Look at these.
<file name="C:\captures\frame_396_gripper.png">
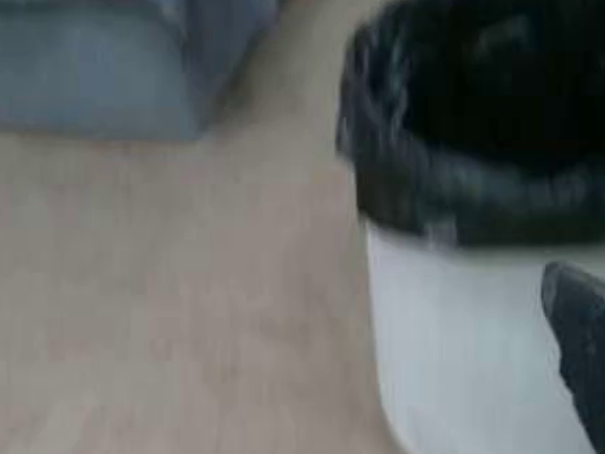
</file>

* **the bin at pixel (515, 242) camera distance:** 42 cm.
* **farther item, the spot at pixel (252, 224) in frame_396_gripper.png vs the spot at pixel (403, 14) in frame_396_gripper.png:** The spot at pixel (252, 224) in frame_396_gripper.png.
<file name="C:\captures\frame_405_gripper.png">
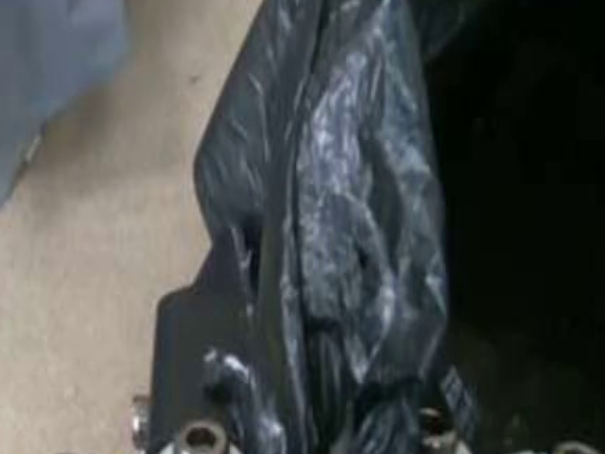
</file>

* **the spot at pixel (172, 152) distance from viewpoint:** 57 cm.
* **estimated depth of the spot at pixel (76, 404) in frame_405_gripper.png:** 46 cm.
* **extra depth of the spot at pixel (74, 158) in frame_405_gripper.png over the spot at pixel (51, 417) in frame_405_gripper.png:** 11 cm.
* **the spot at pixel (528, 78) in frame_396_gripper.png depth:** 62 cm.
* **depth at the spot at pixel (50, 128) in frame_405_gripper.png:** 58 cm.
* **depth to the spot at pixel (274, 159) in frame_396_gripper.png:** 93 cm.
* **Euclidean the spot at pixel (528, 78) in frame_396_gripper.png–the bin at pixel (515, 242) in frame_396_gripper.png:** 23 cm.
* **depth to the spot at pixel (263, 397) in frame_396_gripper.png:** 67 cm.
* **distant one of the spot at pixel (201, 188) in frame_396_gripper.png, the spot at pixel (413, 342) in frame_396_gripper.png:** The spot at pixel (201, 188) in frame_396_gripper.png.
